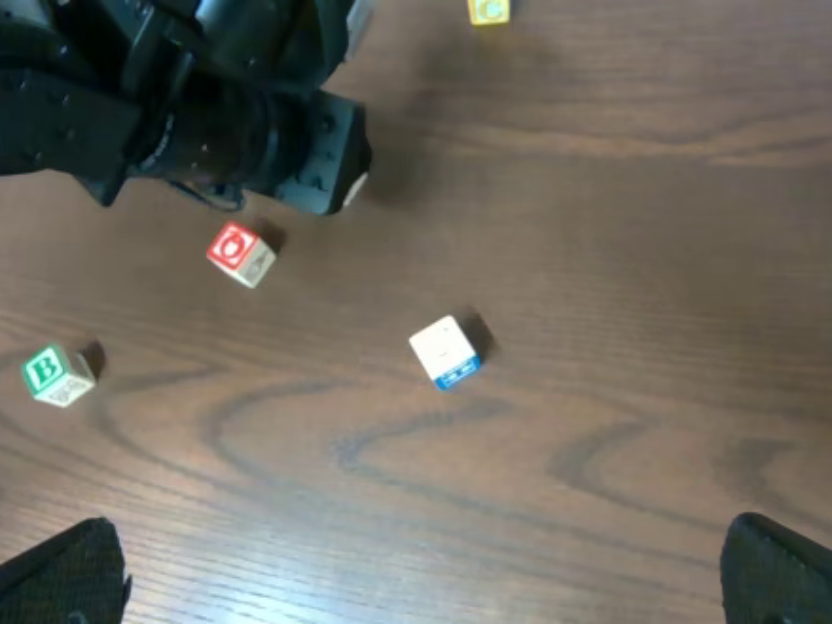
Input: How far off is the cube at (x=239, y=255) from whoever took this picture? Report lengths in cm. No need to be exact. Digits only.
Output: 42
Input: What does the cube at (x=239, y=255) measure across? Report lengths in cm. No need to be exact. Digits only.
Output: 4
